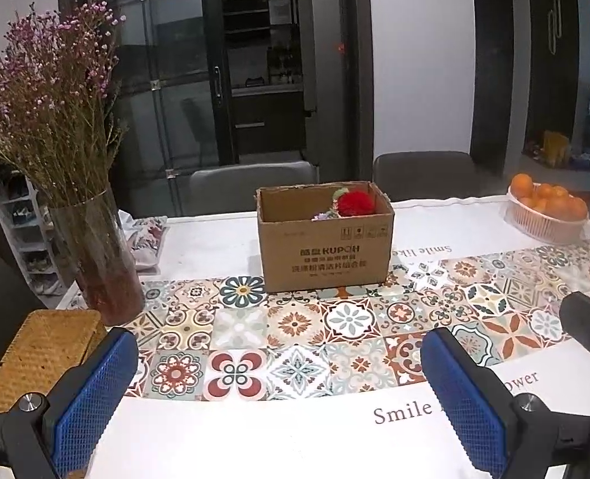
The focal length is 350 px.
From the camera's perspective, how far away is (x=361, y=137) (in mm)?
1679

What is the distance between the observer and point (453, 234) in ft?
2.569

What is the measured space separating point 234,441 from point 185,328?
0.786 feet

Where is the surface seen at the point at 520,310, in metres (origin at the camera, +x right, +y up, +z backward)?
(0.426, -0.135, -0.537)

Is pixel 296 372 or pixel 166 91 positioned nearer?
pixel 296 372

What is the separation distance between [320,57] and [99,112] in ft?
5.030

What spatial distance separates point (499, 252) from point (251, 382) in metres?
0.615

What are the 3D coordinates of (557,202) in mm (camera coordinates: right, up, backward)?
(661, 89, -676)

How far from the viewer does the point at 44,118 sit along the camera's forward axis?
34.7 cm

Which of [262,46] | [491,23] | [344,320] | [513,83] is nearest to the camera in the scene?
[344,320]

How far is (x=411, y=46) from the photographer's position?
4.709ft

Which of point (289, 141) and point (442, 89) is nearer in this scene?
point (442, 89)

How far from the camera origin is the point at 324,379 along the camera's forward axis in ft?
1.524

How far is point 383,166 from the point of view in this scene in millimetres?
978

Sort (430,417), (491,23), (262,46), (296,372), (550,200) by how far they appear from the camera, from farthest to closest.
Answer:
(262,46)
(491,23)
(550,200)
(296,372)
(430,417)

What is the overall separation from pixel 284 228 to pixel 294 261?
0.228 ft

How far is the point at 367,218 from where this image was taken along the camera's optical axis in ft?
1.846

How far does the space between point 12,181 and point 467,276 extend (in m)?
2.086

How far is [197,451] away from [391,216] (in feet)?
1.526

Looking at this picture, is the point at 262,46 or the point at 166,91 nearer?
the point at 166,91

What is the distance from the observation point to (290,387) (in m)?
0.455

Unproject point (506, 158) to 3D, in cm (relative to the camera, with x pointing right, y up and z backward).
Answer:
(206.8, 77.3, -283.0)

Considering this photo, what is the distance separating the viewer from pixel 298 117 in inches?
135.54
